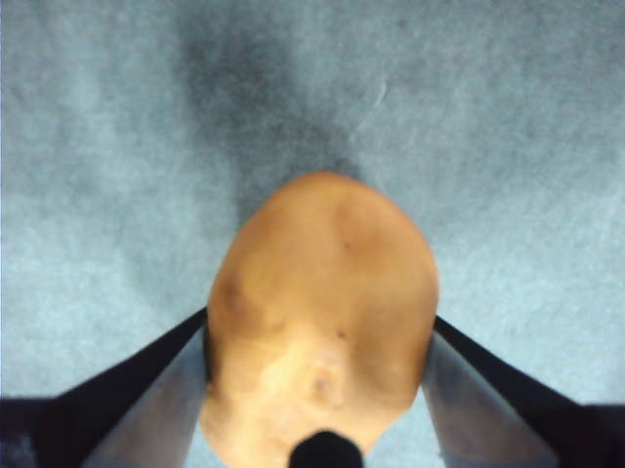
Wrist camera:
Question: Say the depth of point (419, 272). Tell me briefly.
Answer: Around 10.4 centimetres.

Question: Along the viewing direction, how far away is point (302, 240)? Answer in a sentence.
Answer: I'd estimate 9.9 centimetres.

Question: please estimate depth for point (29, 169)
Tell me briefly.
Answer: About 13.4 centimetres from the camera.

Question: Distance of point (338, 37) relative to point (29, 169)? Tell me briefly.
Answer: Estimated: 10.0 centimetres.

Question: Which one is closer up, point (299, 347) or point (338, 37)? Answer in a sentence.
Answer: The nearer one is point (299, 347).

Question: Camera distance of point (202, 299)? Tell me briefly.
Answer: 15.9 centimetres.

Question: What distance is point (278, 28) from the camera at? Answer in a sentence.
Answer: Its depth is about 12.0 centimetres.

